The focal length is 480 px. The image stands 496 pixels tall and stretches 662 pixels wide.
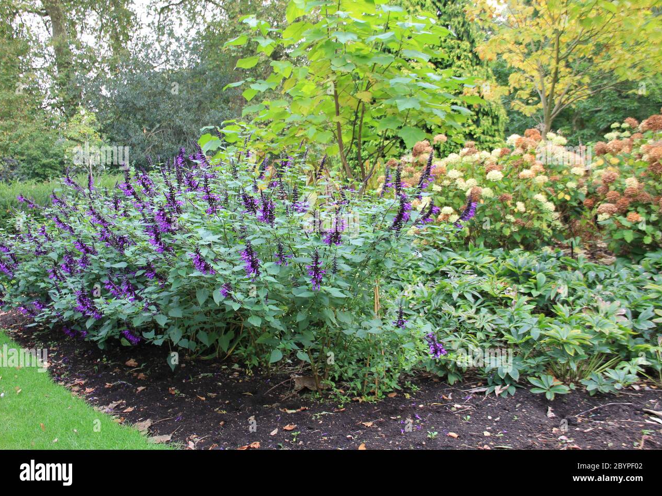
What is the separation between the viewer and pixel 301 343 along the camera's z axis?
3.55m

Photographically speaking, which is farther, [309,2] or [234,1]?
[234,1]

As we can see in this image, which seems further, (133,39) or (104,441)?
(133,39)

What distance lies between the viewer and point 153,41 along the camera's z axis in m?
17.3

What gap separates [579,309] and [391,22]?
267 cm

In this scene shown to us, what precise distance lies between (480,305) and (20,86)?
1861 centimetres

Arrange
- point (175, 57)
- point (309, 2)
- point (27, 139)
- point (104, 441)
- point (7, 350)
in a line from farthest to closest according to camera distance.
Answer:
point (175, 57) > point (27, 139) > point (7, 350) > point (309, 2) > point (104, 441)

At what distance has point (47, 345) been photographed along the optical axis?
14.8 ft

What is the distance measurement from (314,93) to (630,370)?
313 centimetres

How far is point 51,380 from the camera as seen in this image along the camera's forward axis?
3.78 meters

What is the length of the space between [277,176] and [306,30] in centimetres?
115

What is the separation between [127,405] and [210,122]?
551 inches

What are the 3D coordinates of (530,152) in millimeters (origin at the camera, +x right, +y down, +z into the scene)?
(2221, -1067, 5311)

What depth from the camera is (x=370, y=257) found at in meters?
2.89

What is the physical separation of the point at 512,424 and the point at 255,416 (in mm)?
1572

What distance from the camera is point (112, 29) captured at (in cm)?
1838

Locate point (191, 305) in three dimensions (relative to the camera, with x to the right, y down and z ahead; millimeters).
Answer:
(-923, 380, 3163)

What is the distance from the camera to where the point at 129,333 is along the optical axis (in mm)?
3649

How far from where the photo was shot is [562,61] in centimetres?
697

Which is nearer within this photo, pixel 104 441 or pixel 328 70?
pixel 104 441

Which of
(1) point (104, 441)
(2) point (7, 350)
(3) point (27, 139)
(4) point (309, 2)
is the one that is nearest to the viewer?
(1) point (104, 441)

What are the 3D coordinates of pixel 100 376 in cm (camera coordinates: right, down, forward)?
(-182, 102, 376)

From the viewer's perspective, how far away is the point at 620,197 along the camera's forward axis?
4.60 metres
